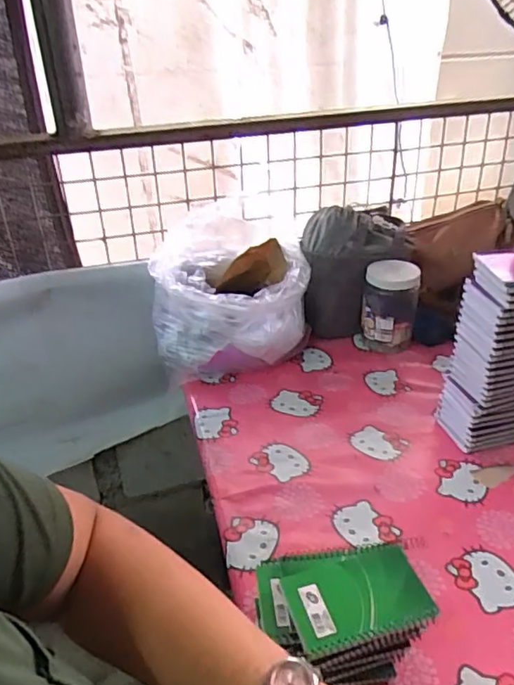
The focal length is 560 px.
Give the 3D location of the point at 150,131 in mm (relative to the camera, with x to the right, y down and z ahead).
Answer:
(-185, -366, 984)

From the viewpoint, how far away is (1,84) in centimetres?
107.0

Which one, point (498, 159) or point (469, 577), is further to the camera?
point (498, 159)

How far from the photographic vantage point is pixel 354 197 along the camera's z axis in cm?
118.2

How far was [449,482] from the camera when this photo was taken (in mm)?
783

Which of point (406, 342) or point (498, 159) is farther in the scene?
point (498, 159)

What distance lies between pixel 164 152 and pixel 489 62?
174.1 centimetres

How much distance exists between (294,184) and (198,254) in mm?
244

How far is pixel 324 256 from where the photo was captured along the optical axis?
1.052 meters

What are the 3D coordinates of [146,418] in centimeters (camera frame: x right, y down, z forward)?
(-23.4, 16.1, 118.4)

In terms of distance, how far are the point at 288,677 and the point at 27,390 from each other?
37.00 inches

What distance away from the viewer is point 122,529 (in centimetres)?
42.1

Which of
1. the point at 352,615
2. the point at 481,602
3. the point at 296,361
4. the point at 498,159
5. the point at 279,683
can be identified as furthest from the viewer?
the point at 498,159

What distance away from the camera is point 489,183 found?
1.255 meters

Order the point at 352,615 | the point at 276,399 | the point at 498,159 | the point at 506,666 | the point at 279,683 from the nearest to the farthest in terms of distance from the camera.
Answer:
1. the point at 279,683
2. the point at 352,615
3. the point at 506,666
4. the point at 276,399
5. the point at 498,159

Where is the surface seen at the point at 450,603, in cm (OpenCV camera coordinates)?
(21.9, 29.4, 62.9)

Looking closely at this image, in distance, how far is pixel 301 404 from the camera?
949 millimetres

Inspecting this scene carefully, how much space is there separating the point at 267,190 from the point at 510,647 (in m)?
0.849

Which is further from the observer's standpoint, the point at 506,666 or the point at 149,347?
the point at 149,347

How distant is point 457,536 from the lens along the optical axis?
0.707m

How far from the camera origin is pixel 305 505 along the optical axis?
76.3 cm

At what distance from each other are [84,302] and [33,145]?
0.953 feet

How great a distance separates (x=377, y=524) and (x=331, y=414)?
23.2 centimetres
